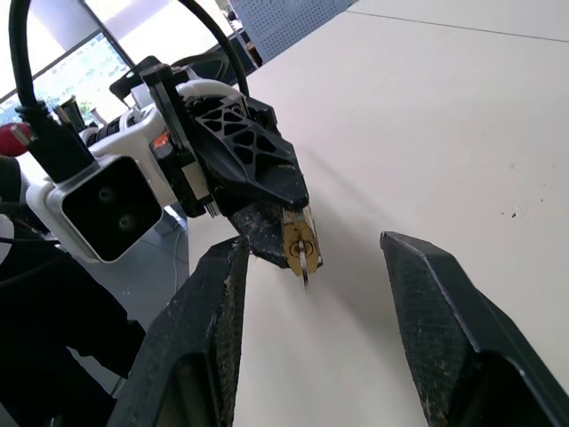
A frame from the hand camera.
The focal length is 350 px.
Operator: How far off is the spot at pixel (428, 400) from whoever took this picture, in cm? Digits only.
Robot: 7.1
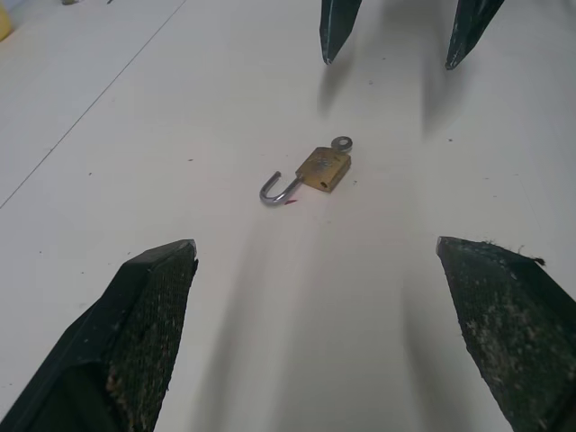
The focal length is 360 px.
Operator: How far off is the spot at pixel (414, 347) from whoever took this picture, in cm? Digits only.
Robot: 13.7
